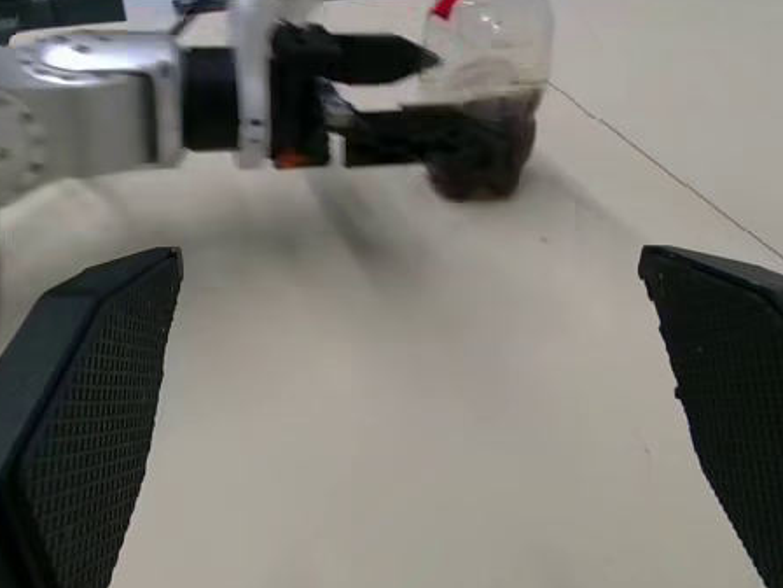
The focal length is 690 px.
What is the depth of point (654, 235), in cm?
37.0
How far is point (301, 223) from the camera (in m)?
0.371
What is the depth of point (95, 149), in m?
0.304
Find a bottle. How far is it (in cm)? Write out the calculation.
Position in the image: (488, 27)
Opposite edges: (429, 48), (551, 57)
Size in the image = sqrt((551 - 429)^2 + (57 - 48)^2) = 122 px
True size: about 6.5 cm
Distance = focal length * true size / size in the image = 690 * 6.5 / 122 = 36.8 cm
